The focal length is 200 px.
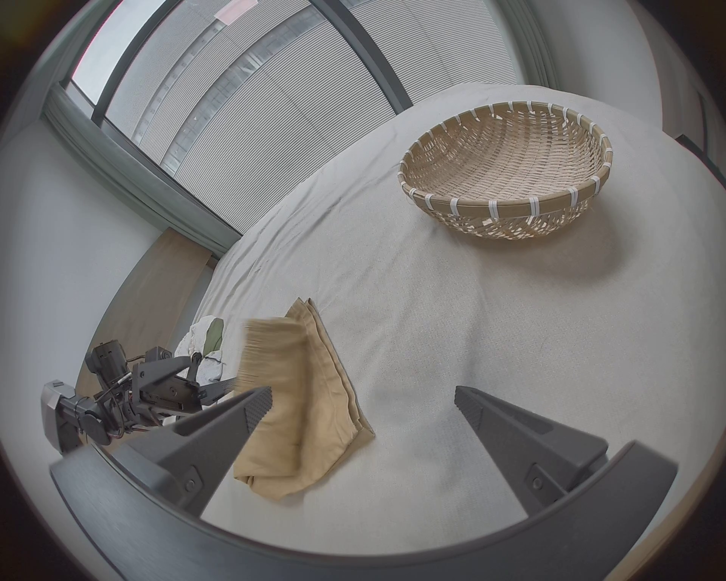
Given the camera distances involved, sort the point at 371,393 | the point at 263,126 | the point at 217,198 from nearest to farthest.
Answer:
the point at 371,393 < the point at 263,126 < the point at 217,198

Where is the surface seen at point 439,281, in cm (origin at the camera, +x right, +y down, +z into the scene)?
(8.9, -1.1, 21.7)

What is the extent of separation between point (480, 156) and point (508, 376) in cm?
34.1

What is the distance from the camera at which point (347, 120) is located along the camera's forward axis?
0.926 m

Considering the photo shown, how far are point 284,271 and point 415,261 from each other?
345 millimetres

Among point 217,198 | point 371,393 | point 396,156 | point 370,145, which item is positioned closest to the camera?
point 371,393

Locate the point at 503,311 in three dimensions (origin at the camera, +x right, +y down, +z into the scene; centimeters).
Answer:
(13.3, 1.9, 15.9)

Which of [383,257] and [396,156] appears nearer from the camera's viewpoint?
[383,257]

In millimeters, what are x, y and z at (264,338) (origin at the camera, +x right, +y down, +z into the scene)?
(-125, 60, 233)

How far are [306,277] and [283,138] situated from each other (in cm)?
109.8

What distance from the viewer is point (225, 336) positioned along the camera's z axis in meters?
0.527

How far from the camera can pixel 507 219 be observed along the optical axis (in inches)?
5.56

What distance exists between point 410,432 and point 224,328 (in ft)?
2.077

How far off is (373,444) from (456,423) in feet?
0.281

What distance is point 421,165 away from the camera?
277 mm

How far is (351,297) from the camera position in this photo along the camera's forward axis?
0.955 feet

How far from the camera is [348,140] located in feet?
3.336

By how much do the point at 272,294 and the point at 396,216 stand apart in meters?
0.334

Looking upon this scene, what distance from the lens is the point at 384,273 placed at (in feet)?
0.904

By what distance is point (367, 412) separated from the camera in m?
0.189

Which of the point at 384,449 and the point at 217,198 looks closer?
the point at 384,449

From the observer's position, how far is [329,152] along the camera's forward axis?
3.442 ft

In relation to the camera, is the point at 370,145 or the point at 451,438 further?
the point at 370,145
